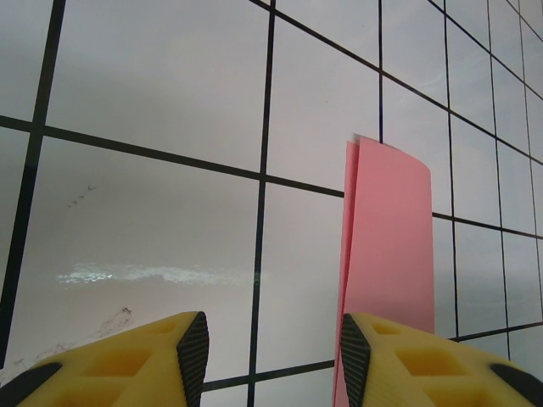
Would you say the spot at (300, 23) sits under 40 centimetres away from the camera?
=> yes
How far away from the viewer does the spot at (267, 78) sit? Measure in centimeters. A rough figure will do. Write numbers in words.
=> nineteen centimetres
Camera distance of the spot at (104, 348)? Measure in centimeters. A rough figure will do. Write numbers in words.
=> seven centimetres
